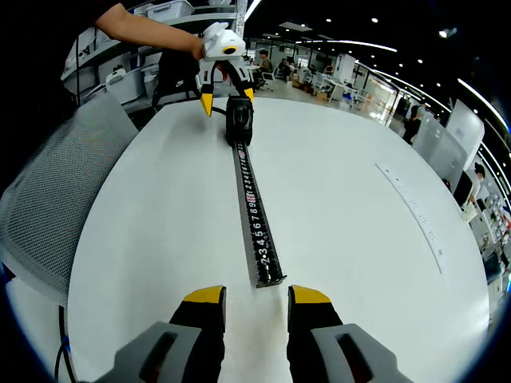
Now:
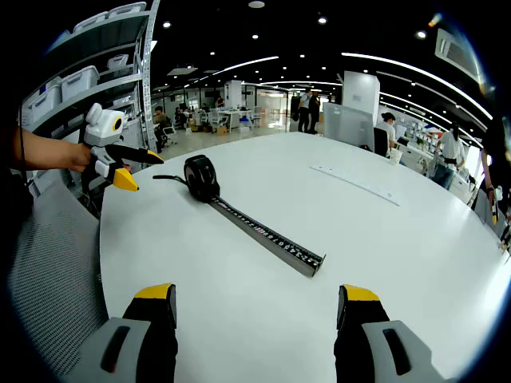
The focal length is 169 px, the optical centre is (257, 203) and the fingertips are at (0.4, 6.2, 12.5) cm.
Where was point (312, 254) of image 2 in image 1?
[276, 262]
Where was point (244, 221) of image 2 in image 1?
[245, 180]
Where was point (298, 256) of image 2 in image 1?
[259, 253]
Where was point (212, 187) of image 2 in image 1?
[241, 132]
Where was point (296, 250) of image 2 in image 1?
[265, 245]
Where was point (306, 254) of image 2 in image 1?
[271, 258]
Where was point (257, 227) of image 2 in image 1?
[251, 193]
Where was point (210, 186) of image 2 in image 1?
[239, 130]
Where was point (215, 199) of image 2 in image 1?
[240, 145]
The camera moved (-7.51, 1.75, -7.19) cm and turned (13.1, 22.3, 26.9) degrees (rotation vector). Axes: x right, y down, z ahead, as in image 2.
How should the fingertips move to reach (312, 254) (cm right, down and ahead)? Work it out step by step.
Match in image 1: (276, 262)
Lens distortion: small
Corrected for the turn = (276, 262) rotated by (-13.1, -22.3, -26.9) degrees = (248, 308)
Disparity in x = 248 − 312 = -64 px
Pixels from centre = 248 − 257 = -9 px
Depth = (focal length × move right − pixels from centre × move ahead) / disparity = (169 × (-7.51) − (-9) × (-7.19)) / (-64) = (-1269.19 − 64.71) / (-64) = -1333.9 / (-64) = 20.8 cm
Right of the camera ≈ 7.2 cm
Down from the camera ≈ 6.7 cm
From the fingertips = (right, down, depth) − fingertips = (7.2, 6.7, 20.8) − (0.4, 6.2, 12.5) = (6.8, 0.5, 8.3) cm
Would closing now pinch that exact spot? no
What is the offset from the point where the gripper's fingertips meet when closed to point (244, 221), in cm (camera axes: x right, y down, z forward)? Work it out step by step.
Match in image 1: (245, 180)
Lens distortion: small
Corrected for the turn = (245, 180) rotated by (-13.1, -22.3, -26.9) degrees = (175, 243)
Disparity in x = 175 − 244 = -69 px
Pixels from centre = 175 − 257 = -82 px
Depth = (focal length × move right − pixels from centre × move ahead) / disparity = (169 × (-7.51) − (-82) × (-7.19)) / (-69) = (-1269.19 − 589.58) / (-69) = -1858.77 / (-69) = 26.9 cm
Right of the camera = (x − centre x) × depth / focal length = (244 − 257) × 26.9 / 169 = -2.1 cm
Down from the camera = (y − centre y) × depth / focal length = (221 − 203) × 26.9 / 169 = 2.9 cm
From the fingertips = (right, down, depth) − fingertips = (-2.1, 2.9, 26.9) − (0.4, 6.2, 12.5) = (-2.5, -3.3, 14.4) cm
Would closing now pinch that exact spot? no
